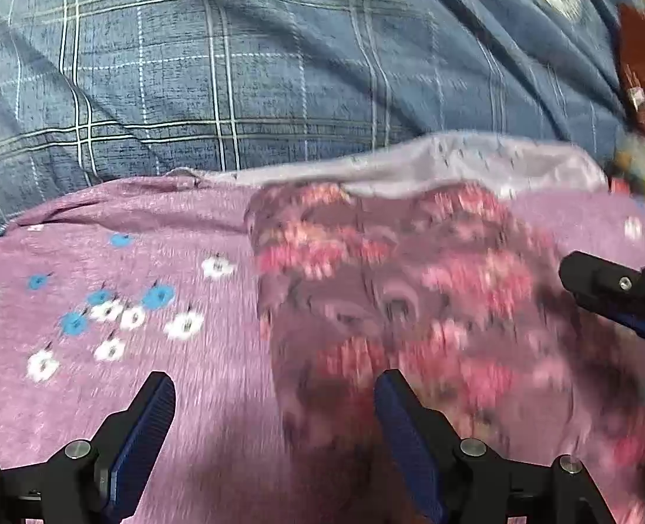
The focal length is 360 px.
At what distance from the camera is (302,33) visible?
308 millimetres

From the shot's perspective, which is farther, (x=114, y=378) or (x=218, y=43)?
(x=218, y=43)

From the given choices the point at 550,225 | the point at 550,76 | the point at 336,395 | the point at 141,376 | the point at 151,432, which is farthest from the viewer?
the point at 550,76

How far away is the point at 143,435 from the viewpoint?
0.077 m

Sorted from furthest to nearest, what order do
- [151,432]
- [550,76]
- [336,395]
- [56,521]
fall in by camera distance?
[550,76] → [336,395] → [151,432] → [56,521]

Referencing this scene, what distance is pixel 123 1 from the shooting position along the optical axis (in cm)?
25.8

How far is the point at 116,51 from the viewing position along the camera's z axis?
10.90 inches

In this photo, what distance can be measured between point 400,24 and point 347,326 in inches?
13.02

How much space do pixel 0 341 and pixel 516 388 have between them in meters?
0.329

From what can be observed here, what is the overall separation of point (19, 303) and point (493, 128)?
512 mm

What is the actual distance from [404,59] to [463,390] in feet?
1.090

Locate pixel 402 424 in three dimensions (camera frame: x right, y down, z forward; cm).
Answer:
(2.3, 4.4, 9.2)

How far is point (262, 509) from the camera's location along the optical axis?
0.136m

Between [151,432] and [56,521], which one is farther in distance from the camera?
[151,432]

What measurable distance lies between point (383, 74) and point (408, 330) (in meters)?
0.283

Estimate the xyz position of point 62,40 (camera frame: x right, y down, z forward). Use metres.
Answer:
(-0.256, -0.239, 0.252)

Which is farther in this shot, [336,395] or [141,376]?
[141,376]

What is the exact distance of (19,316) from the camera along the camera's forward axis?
0.203m

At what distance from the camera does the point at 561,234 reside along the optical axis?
289 mm

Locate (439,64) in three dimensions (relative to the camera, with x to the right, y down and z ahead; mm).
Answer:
(135, -217, 346)

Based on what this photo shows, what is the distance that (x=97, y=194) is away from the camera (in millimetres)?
285

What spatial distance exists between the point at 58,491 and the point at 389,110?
1.280ft

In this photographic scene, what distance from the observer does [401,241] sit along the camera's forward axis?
0.231 metres
